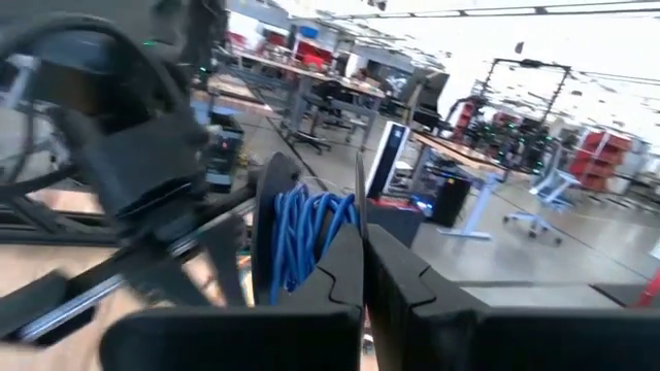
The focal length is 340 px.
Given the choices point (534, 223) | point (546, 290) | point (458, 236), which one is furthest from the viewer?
point (534, 223)

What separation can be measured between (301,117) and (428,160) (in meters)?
2.120

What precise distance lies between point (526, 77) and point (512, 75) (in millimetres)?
141

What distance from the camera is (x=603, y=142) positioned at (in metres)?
4.535

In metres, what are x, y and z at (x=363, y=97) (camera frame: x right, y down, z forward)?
(0.515, -1.266, 4.942)

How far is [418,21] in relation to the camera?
477.3 centimetres

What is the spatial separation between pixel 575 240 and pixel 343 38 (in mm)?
4221

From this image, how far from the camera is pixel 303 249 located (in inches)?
4.45

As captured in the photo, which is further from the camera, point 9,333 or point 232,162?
point 232,162

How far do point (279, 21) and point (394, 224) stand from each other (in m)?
3.804

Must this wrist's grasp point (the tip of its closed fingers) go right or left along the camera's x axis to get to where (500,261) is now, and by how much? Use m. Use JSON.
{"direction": "right", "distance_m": 1.528}

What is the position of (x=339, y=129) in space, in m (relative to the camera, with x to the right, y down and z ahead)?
(0.176, -0.861, 5.402)

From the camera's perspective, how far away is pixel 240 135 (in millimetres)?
2786

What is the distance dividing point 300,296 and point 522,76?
4.161 m

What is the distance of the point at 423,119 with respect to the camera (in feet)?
12.223

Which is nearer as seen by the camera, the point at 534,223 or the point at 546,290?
the point at 546,290

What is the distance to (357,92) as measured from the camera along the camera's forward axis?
15.961 ft

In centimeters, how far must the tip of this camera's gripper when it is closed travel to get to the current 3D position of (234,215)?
12.6

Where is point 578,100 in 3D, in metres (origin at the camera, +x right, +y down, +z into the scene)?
(3.371, -1.106, 4.433)

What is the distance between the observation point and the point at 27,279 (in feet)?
1.413

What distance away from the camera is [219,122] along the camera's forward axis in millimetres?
2620

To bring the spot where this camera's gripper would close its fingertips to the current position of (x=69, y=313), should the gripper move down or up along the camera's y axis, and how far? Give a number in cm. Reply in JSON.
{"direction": "down", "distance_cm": 5.3}

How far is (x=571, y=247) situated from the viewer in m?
3.759

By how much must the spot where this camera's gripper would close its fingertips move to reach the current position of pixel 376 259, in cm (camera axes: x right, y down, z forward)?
(0.1, 0.0, -3.0)

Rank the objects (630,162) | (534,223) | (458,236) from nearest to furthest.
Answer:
(458,236), (534,223), (630,162)

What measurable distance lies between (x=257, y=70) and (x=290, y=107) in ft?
2.276

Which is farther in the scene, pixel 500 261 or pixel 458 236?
pixel 458 236
